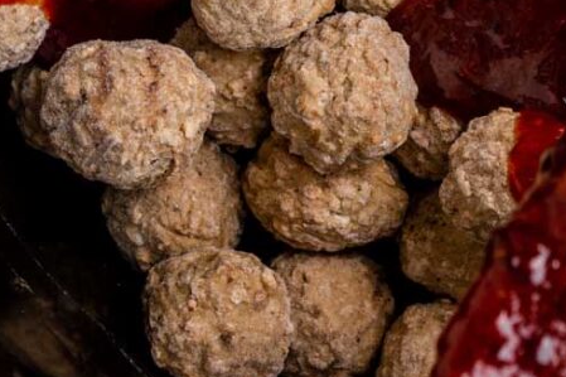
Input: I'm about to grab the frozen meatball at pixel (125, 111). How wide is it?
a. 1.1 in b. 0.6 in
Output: a.
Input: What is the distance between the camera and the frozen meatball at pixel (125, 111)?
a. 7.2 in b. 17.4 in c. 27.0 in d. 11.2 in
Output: b.
